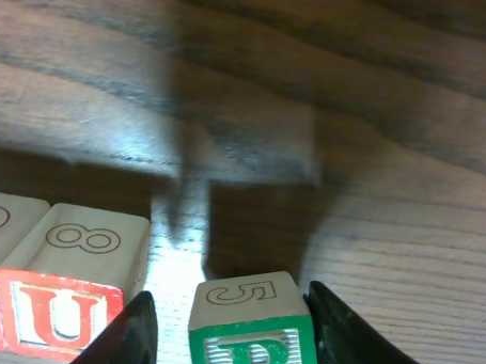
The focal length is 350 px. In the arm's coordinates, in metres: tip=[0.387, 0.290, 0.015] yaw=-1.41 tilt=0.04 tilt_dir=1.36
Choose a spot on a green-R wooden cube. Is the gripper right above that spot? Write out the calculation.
Green-R wooden cube: pixel (252, 346)
Going straight down, the gripper lands at: (221, 317)
Gap right in the picture ≈ 0.009 m
Gap up in the picture ≈ 0.003 m
Picture right, in the arm's axes = (cos(yaw), sin(yaw)) = (cos(-1.41), sin(-1.41)) = (0.160, -0.987)
Picture up, in the arm's axes = (-sin(yaw), cos(yaw)) = (0.987, 0.160)
Move = gap right × picture right + gap up × picture up = 0.009 × (0.160, -0.987) + 0.003 × (0.987, 0.160) = (0.004, -0.008) m
Goal = tip + move = (0.387, 0.290) + (0.004, -0.008) = (0.391, 0.282) m
Distance to move = √(0.004² + (-0.008)²) = 0.009 m
Lined up (within 0.02 m)? 0.009 < 0.02, so yes
